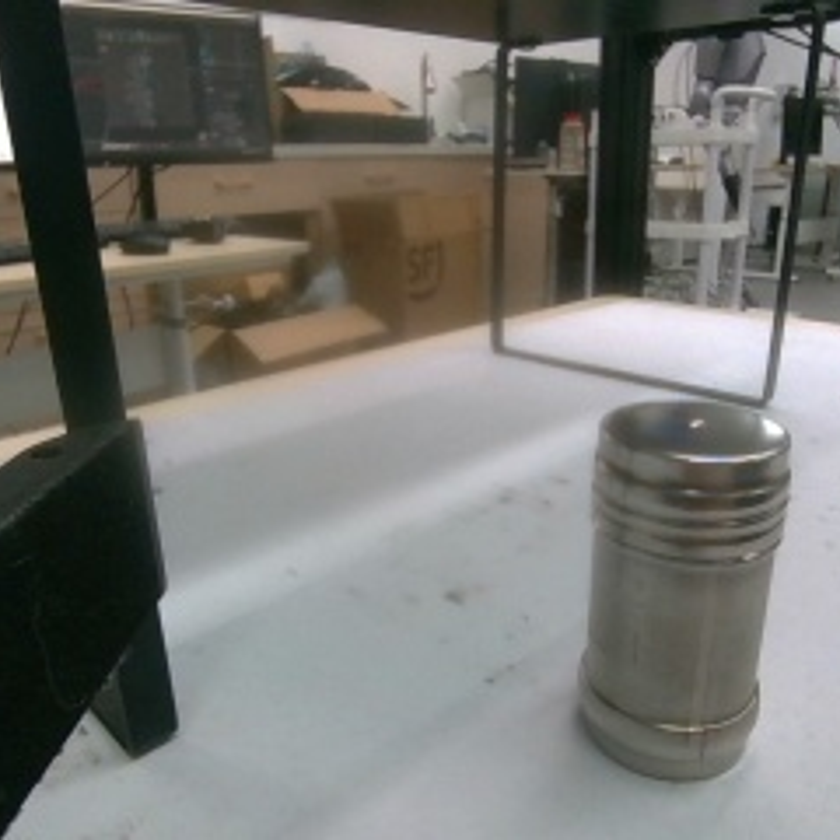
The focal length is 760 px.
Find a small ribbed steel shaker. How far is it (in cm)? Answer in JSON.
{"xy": [691, 481], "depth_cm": 14.9}
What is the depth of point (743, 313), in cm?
66.5
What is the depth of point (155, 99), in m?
1.613
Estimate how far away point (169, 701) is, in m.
0.182
